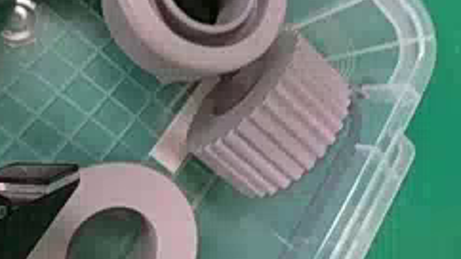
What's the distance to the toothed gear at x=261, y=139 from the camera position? Close to 23.5 cm.
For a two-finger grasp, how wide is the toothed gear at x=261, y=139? Best guess: 9.6 cm.
